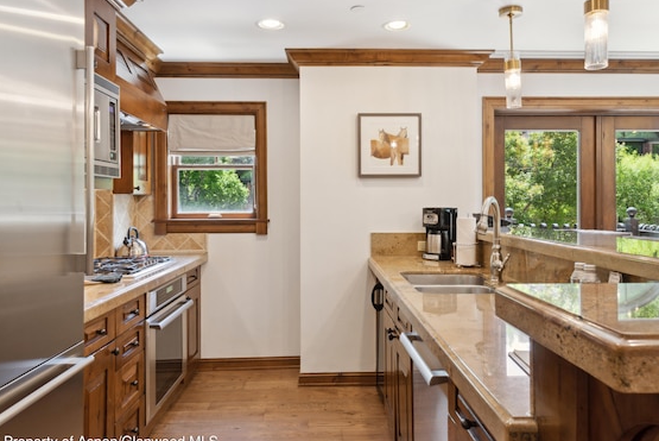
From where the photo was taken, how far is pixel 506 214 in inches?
145

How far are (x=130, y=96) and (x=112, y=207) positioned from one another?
871mm

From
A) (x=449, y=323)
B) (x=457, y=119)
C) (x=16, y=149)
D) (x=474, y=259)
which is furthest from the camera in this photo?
(x=457, y=119)

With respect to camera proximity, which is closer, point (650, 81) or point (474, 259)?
point (474, 259)

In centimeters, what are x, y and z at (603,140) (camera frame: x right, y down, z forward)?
(236, -69, 368)

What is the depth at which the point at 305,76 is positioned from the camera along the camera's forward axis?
3234mm

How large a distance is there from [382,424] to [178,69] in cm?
304

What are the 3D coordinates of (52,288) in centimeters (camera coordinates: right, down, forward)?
(-79, 19, 125)

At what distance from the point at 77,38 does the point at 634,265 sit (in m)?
1.83

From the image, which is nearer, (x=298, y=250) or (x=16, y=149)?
(x=16, y=149)

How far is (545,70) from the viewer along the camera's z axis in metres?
3.50

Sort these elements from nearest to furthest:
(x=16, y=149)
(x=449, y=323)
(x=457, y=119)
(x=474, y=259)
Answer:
1. (x=16, y=149)
2. (x=449, y=323)
3. (x=474, y=259)
4. (x=457, y=119)

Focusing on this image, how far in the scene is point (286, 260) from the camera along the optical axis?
3641 mm

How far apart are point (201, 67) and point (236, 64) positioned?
0.95 feet

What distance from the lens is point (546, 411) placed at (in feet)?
2.22

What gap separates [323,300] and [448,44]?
2.08 metres

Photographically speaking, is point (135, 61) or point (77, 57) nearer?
point (77, 57)

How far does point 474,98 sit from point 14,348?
3.13 meters

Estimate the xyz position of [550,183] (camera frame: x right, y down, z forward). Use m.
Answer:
(1.91, -0.32, 3.72)

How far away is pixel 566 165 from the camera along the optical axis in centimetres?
371

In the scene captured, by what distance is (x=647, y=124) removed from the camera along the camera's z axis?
12.1 feet

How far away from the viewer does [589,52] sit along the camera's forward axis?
64.7 inches

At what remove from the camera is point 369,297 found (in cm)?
328
